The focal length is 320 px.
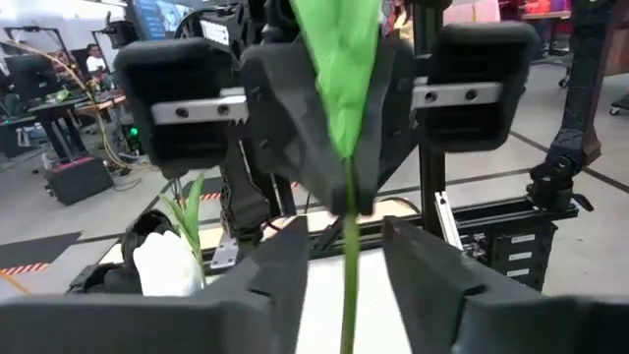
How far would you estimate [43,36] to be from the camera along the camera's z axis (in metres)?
4.050

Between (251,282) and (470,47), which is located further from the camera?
(470,47)

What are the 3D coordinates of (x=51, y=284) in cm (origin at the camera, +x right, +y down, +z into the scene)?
(-175.3, 69.1, 208.2)

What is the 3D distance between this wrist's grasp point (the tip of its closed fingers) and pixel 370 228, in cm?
56.9

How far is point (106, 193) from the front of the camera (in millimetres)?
3436

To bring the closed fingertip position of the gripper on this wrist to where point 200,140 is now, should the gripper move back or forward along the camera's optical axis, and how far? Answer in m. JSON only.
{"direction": "forward", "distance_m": 0.050}

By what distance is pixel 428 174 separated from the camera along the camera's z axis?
1.856 feet

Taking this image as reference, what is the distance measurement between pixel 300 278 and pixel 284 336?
18 mm

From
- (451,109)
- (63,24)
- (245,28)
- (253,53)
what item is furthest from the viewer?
(63,24)

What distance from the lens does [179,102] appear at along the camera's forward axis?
0.145m

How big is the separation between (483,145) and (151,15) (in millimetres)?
1183

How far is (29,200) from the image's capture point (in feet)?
11.870

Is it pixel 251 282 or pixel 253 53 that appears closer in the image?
pixel 251 282

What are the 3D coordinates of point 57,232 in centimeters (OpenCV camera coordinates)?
(-227.2, 45.9, 275.9)

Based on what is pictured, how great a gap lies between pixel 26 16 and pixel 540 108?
6.216 m

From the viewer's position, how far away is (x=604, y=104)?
3.211 meters

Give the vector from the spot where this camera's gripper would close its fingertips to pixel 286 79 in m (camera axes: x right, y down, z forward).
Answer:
(-0.022, -0.059, 0.016)

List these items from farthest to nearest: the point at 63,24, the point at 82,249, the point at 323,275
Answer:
the point at 63,24
the point at 82,249
the point at 323,275

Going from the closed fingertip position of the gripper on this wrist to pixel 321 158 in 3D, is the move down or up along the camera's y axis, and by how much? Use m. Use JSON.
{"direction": "up", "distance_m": 0.026}

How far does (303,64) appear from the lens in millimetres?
131

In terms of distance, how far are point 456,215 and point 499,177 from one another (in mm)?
1954

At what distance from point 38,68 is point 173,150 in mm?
4470

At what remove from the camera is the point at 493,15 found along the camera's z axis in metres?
3.240

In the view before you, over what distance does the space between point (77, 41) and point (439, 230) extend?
5.385 m

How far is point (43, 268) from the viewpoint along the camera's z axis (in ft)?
7.445

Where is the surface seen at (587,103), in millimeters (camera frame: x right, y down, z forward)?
(438, -124, 511)

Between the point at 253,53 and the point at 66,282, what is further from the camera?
the point at 66,282
